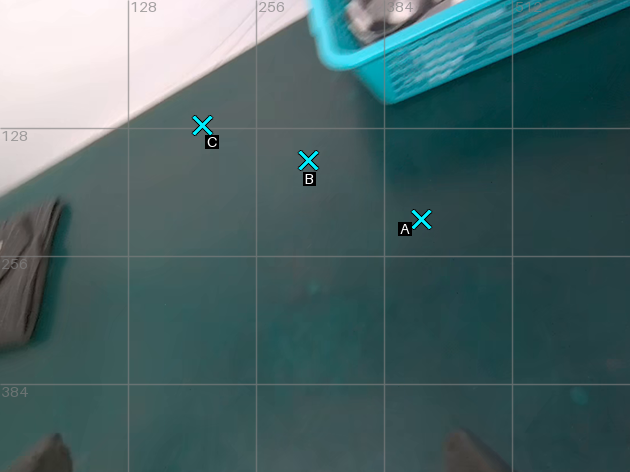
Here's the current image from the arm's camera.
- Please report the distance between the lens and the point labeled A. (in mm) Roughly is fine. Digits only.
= 375
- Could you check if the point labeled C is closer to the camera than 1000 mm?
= yes
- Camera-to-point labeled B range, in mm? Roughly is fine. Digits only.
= 446
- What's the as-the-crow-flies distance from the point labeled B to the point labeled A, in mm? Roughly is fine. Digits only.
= 142
